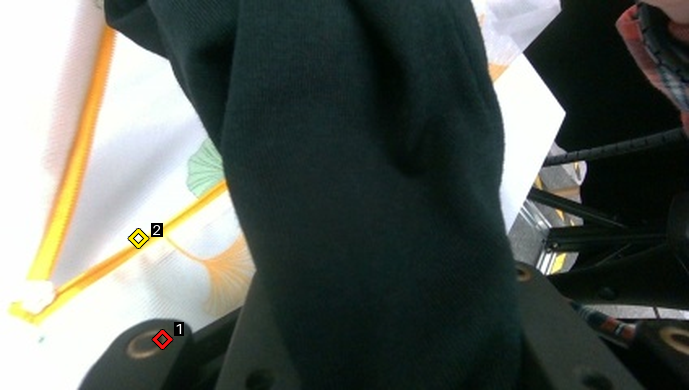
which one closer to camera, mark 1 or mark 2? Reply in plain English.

I'd say mark 1.

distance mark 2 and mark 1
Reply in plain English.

About 0.147 m apart.

